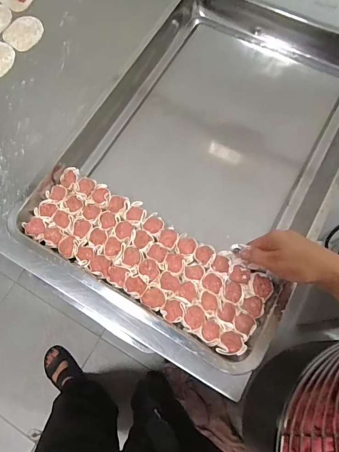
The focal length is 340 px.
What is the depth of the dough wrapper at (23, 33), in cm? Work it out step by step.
Opposite edges: (38, 19), (12, 47)
Real size: about 7.7 cm
Apparent size = sqrt((38 - 12)^2 + (47 - 19)^2) = 38 px
Distance from the camera = focal length * real size / apparent size = 340 * 7.7 / 38 = 68.9 cm
